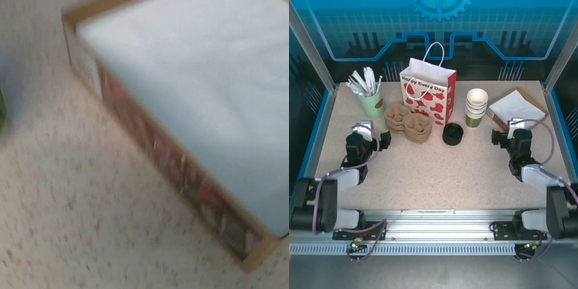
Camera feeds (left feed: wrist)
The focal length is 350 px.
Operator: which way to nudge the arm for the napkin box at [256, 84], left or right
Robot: Right
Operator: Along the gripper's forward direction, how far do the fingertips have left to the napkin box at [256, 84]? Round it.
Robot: 7 in
